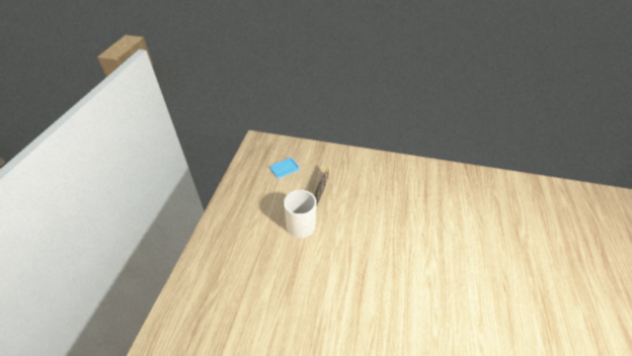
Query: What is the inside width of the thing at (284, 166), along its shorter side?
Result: 1.6 inches
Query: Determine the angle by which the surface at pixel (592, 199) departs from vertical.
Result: 90°
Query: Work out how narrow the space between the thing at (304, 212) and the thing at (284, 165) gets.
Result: 4.9 inches
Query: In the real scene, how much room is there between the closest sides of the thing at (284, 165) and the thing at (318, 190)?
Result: 2.5 inches
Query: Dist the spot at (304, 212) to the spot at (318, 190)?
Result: 2.4 inches
